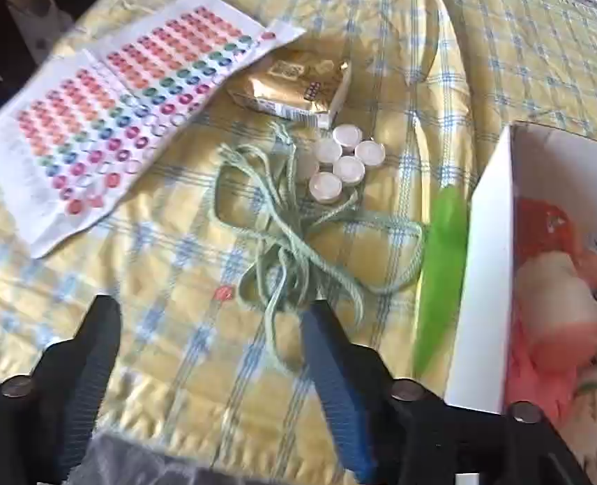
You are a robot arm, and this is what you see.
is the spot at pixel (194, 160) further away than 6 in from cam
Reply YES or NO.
YES
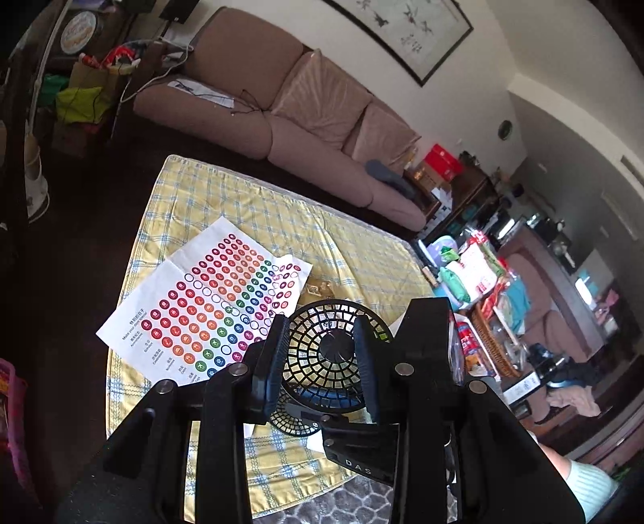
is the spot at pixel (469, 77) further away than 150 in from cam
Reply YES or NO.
NO
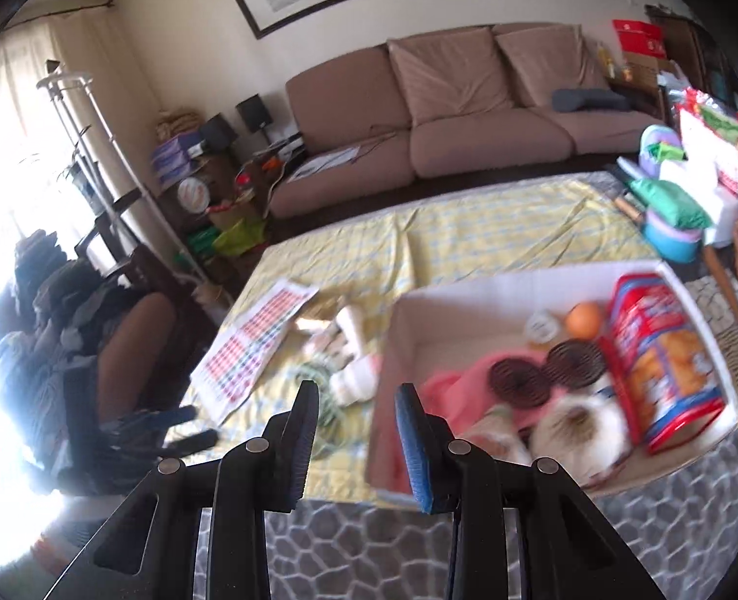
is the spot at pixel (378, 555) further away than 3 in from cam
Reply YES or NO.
YES
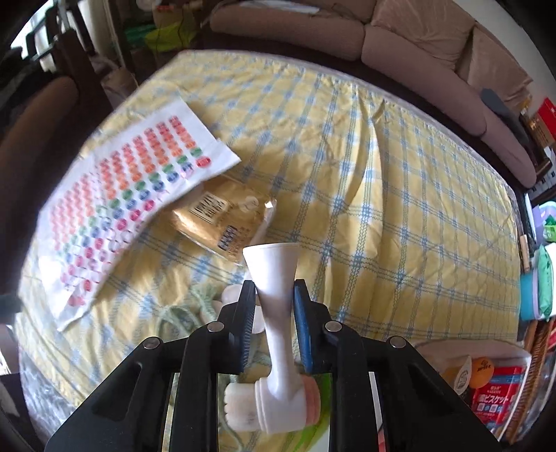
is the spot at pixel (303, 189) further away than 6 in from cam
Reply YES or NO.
YES
